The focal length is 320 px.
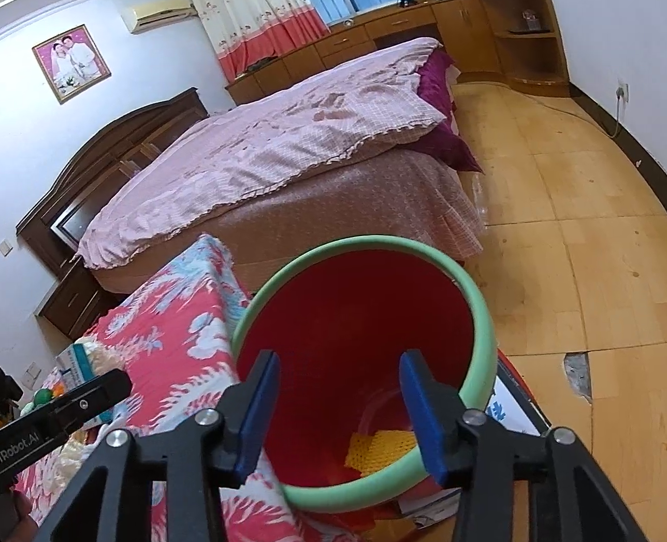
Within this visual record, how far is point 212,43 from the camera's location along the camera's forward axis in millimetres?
2717

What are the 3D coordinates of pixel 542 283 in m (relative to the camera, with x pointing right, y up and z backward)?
(0.579, -0.033, -0.745)

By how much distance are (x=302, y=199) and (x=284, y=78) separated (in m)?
2.74

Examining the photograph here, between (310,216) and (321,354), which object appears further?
(310,216)

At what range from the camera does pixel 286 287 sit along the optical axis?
333mm

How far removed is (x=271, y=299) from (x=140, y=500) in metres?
0.28

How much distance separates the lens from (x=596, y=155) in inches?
39.09

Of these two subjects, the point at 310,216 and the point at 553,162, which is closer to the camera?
the point at 310,216

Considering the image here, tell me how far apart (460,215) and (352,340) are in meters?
0.44

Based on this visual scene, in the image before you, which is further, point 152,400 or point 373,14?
point 373,14

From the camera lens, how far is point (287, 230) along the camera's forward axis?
77.4cm

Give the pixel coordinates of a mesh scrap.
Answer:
(379,451)

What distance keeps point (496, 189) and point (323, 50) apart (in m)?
2.33

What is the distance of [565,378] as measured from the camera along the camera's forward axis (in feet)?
1.79

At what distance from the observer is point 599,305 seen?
611 mm

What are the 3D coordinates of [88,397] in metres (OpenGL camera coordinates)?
(-0.131, -0.067, -0.122)

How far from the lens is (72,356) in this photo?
242 mm

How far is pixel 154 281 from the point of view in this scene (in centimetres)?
43.6
